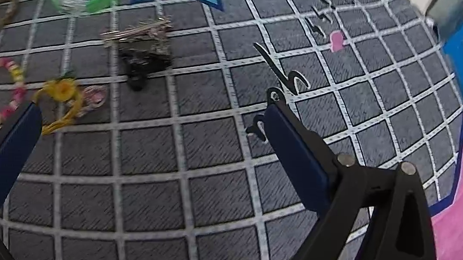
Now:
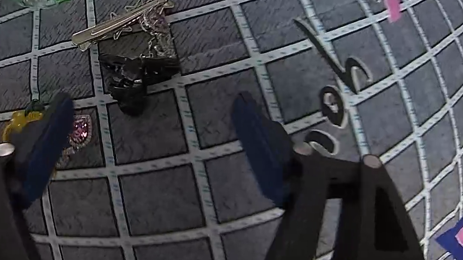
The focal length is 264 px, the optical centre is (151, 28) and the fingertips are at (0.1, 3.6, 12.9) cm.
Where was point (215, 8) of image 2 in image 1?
[200, 31]
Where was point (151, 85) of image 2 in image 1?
[150, 73]
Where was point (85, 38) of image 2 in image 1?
[109, 38]
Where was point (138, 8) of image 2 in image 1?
[148, 24]
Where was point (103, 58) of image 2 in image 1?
[120, 53]
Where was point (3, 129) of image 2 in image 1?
[33, 94]
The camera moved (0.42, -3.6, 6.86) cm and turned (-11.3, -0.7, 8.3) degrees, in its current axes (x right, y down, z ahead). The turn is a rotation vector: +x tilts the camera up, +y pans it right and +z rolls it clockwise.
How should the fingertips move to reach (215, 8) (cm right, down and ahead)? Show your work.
In image 1: (200, 31)
Lens distortion: small
With the camera's turn undone = (200, 31) rotated by (11.3, 0.7, -8.3) degrees = (200, -29)
Parallax in y = -29 - 8 = -37 px
Pixels from centre = -29 - 28 = -57 px
Depth = (focal length * move down - pixels from centre * move ahead) / parallax = (264 * (-3.6) - (-57) * 6.86) / (-37) = (-950.4 - (-391.02)) / (-37) = -559.38 / (-37) = 15.1 cm
Right of the camera = (x - centre x) * depth / focal length = (215 - 151) * 15.1 / 264 = 3.7 cm
Down from the camera = (y - centre y) * depth / focal length = (8 - 28) * 15.1 / 264 = -1.1 cm
Offset = (right, down, depth) - fingertips = (3.7, -1.1, 15.1) - (0.1, 3.6, 12.9) = (3.6, -4.7, 2.2) cm
Between the fingers? no
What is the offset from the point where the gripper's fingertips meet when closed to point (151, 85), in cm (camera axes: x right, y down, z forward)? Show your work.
In image 1: (150, 73)
Lens distortion: small
With the camera's turn undone = (150, 73) rotated by (11.3, 0.7, -8.3) degrees = (156, 20)
Parallax in y = 20 - 85 = -65 px
Pixels from centre = 20 - 28 = -8 px
Depth = (focal length * move down - pixels from centre * move ahead) / parallax = (264 * (-3.6) - (-8) * 6.86) / (-65) = (-950.4 - (-54.88)) / (-65) = -895.52 / (-65) = 13.8 cm
Right of the camera = (x - centre x) * depth / focal length = (151 - 151) * 13.8 / 264 = 0.0 cm
Down from the camera = (y - centre y) * depth / focal length = (85 - 28) * 13.8 / 264 = 3.0 cm
Offset = (right, down, depth) - fingertips = (0.0, 3.0, 13.8) - (0.1, 3.6, 12.9) = (-0.1, -0.6, 0.9) cm
Between the fingers? maybe
